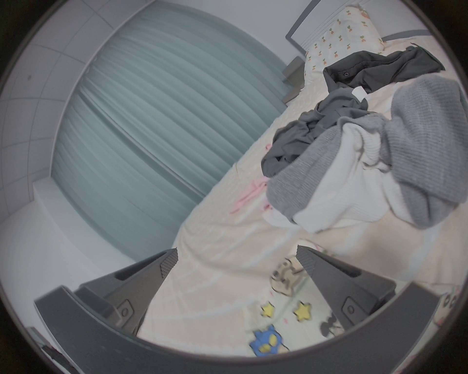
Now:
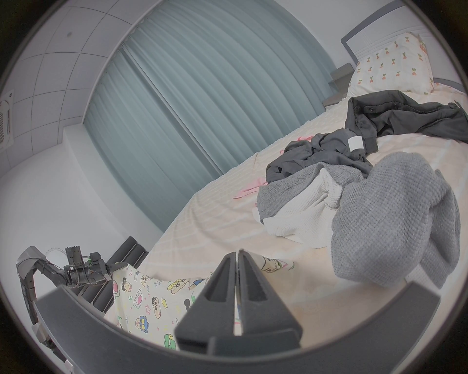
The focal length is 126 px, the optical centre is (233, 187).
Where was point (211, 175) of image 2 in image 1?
[193, 201]
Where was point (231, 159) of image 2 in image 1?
[209, 179]
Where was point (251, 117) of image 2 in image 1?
[219, 131]
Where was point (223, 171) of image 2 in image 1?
[205, 193]
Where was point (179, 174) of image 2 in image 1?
[159, 208]
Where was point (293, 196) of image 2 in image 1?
[326, 169]
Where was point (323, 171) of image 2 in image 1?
[348, 126]
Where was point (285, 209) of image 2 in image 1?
[321, 189]
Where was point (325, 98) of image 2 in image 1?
[283, 96]
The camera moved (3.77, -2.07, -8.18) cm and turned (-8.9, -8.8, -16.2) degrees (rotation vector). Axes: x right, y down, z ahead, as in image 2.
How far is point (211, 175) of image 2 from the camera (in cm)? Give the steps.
Same point in image 1: (193, 201)
Lens distortion: small
Without the rotation = (193, 201) rotated by (8.9, 8.8, 16.2) degrees = (214, 173)
Disparity in x = 214 − 211 = 3 px, too small to triangulate
Depth by eye ≈ 143.5 cm
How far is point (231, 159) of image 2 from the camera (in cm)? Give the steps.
Same point in image 1: (209, 179)
Lens distortion: small
Without the rotation = (209, 179) rotated by (8.9, 8.8, 16.2) degrees = (234, 156)
Disparity in x = 234 − 231 = 3 px, too small to triangulate
Depth by eye ≈ 131.8 cm
